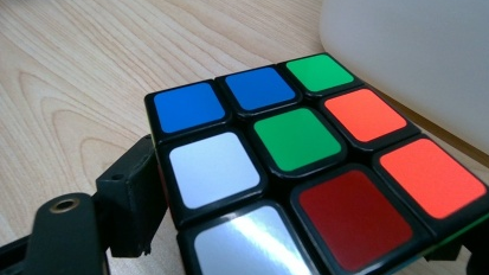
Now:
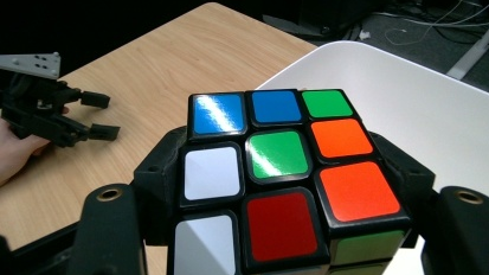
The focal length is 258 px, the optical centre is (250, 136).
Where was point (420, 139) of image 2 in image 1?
out of view
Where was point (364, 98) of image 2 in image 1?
out of view
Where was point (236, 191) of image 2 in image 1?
moved
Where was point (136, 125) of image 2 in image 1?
out of view
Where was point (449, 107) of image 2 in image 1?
out of view
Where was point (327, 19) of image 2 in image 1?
out of view
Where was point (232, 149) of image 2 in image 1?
moved
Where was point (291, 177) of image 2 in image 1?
moved
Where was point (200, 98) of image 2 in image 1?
moved
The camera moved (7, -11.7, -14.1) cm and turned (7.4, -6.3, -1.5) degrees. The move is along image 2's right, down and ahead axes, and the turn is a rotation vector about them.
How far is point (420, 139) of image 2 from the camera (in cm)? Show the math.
Same point in image 1: out of view, so can't triangulate
Depth ≈ 25.5 cm
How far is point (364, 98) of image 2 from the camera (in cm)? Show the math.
Same point in image 1: out of view, so can't triangulate
Depth ≈ 27.9 cm
